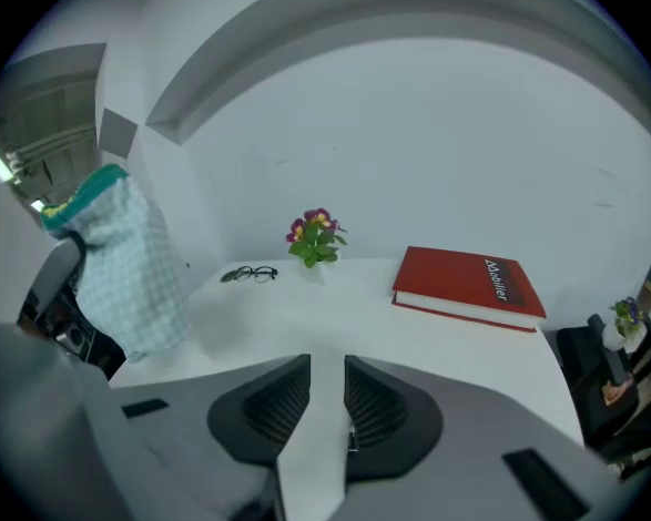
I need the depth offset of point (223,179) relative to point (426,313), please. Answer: Along the optical axis, point (223,179) lies beyond point (426,313) by 364 mm.
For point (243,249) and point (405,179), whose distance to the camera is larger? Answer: Ranking point (243,249) and point (405,179) by depth, the farther comes out as point (243,249).
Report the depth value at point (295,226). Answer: Point (295,226) has a depth from the camera of 323 mm.
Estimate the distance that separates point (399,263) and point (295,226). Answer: Point (399,263) and point (295,226) sit about 254 mm from each other.
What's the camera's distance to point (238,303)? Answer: Point (238,303) sits 362 mm from the camera.
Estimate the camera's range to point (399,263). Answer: By my estimate, point (399,263) is 384 mm from the camera.
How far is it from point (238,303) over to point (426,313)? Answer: Measured point to point, point (238,303) and point (426,313) are 388 mm apart.
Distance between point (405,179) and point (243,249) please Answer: Point (243,249) lies at a distance from point (405,179) of about 723 mm.
